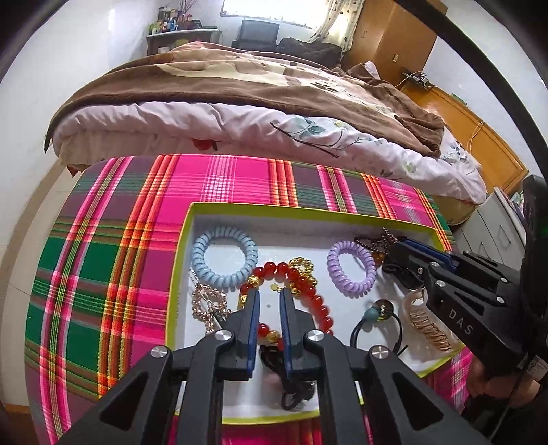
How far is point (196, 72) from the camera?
0.54 m

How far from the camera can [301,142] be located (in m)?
0.47

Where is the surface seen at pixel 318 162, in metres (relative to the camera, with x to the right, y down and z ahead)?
(0.117, -0.196, 0.501)

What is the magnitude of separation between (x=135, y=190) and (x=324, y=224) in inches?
7.85

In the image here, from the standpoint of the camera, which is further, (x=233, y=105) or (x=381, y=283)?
(x=233, y=105)

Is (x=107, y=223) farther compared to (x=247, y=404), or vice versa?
(x=107, y=223)

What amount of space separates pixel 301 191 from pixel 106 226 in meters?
0.22

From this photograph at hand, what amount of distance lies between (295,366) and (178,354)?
0.04 meters

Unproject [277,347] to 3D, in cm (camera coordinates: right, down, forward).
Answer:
(0.4, 7.3, 12.9)

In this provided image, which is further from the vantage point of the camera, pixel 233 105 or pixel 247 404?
pixel 233 105

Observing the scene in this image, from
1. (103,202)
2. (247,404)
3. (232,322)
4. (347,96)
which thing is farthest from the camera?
(347,96)

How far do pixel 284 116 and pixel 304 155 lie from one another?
0.11 metres

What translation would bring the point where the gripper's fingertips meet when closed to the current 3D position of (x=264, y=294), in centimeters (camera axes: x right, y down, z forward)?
(-0.6, 0.8, 2.7)

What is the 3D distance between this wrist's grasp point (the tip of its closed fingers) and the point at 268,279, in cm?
3.5

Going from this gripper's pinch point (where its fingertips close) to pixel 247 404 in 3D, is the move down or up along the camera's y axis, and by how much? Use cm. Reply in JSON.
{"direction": "down", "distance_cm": 7.7}

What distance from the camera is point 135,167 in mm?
207

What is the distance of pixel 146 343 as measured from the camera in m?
0.12

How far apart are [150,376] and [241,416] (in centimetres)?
9.4

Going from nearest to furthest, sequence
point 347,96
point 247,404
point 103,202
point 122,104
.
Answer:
1. point 247,404
2. point 103,202
3. point 122,104
4. point 347,96

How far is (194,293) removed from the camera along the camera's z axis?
14.6 cm

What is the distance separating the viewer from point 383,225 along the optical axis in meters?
0.20

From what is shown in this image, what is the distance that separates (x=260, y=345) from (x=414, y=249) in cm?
14.2

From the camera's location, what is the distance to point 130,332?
11.9 cm

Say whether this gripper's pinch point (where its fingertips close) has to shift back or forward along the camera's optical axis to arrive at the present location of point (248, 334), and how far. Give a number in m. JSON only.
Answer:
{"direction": "back", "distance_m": 0.053}

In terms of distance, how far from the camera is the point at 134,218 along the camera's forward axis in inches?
6.75

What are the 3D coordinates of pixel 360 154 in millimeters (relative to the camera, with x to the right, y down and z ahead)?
(237, -229, 498)

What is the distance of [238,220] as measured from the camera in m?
0.17
